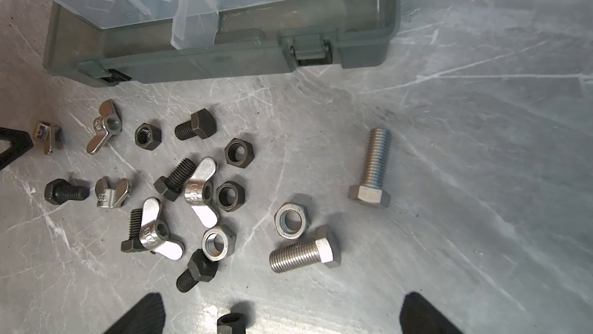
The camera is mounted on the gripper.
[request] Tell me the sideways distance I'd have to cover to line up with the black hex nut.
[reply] Best guess: 3.4 cm left.
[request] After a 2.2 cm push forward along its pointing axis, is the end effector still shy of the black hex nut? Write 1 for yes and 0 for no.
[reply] 1
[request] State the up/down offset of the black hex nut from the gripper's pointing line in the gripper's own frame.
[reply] Shift 9.6 cm down to line up.
